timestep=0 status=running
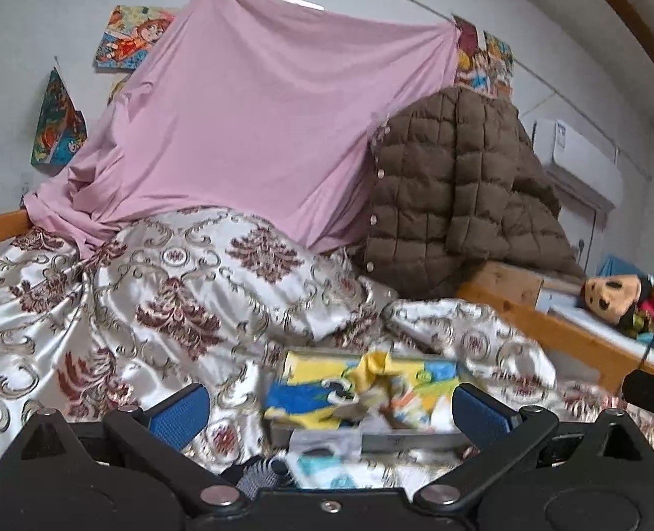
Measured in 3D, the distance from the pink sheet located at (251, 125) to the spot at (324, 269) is five hundred fifty-six millimetres.
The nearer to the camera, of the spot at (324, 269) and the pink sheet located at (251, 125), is the spot at (324, 269).
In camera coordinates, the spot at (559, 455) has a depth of seventy-four millimetres.
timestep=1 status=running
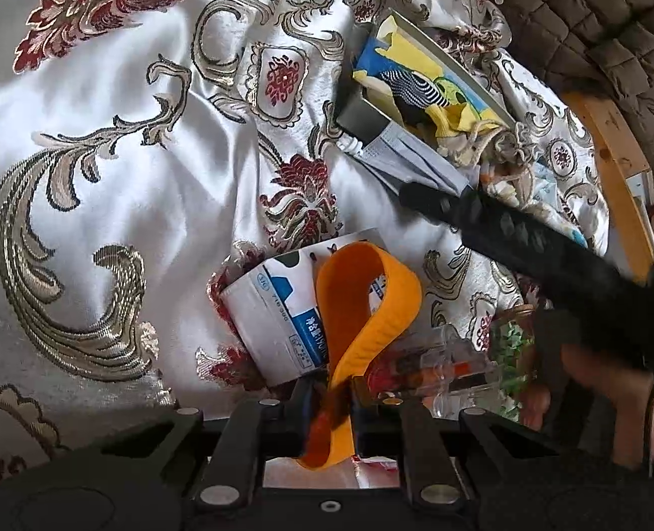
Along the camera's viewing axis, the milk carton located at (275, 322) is one hundred sixty-two millimetres out.
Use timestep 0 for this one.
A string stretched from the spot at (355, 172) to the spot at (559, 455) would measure one thousand two hundred sixty-one millimetres.
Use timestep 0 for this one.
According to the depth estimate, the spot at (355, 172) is one thousand two hundred seventy-eight millimetres from the camera.
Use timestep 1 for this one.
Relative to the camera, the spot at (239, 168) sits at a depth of one hundred seventy-six millimetres.
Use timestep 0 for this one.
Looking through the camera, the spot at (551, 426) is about seventy-six millimetres away.
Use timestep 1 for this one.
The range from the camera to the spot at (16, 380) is eighty-four millimetres.
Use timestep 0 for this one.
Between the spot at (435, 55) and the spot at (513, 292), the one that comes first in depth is the spot at (513, 292).
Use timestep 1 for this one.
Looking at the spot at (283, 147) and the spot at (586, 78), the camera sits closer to the spot at (283, 147).
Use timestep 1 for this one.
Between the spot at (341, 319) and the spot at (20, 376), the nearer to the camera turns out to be the spot at (20, 376).
